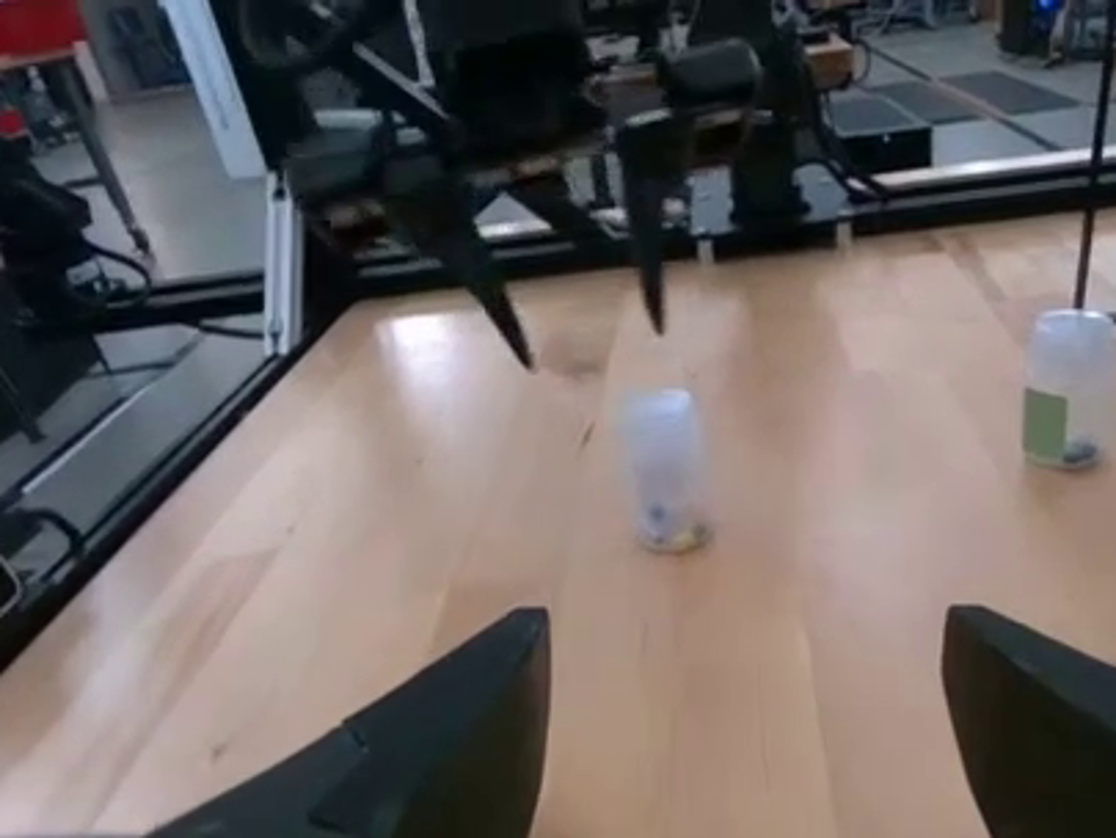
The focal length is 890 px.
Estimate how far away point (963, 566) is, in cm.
33.9
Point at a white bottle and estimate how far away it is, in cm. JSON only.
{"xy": [1065, 412], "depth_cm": 37.2}
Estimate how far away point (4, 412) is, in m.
2.468
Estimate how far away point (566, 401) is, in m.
0.516
